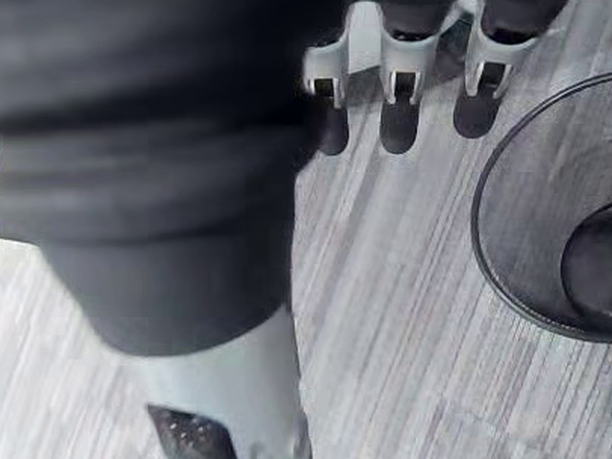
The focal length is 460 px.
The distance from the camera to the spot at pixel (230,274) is 62mm.
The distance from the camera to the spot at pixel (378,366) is 676mm.
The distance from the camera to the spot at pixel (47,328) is 1403mm.
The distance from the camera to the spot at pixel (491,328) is 591mm.
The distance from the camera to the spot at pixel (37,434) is 1255mm.
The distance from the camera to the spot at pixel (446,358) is 615mm.
